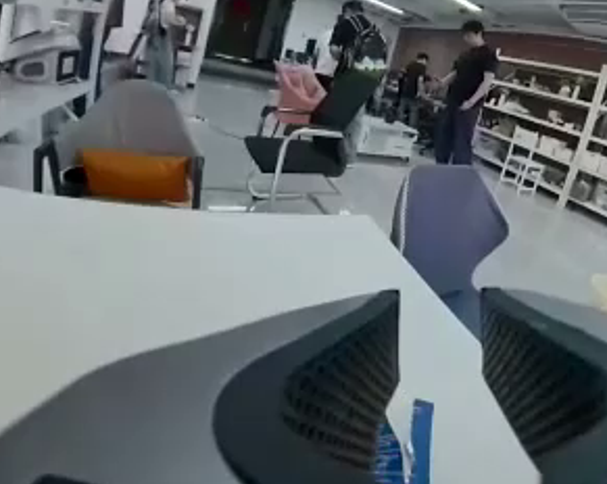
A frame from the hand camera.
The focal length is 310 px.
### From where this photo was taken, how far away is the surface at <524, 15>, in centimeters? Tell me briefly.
In this image, the depth of the surface at <524, 15> is roughly 317.7 cm.

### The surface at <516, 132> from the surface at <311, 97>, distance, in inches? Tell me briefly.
The distance from the surface at <516, 132> to the surface at <311, 97> is 116.6 in.

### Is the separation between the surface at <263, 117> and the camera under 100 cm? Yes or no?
No

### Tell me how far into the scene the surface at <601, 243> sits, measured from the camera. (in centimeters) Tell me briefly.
Relative to the camera, the surface at <601, 243> sits at a depth of 233.0 cm.

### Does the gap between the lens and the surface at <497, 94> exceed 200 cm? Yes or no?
Yes

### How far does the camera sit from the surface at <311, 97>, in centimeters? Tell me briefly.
The z-distance from the camera to the surface at <311, 97> is 311.2 cm.

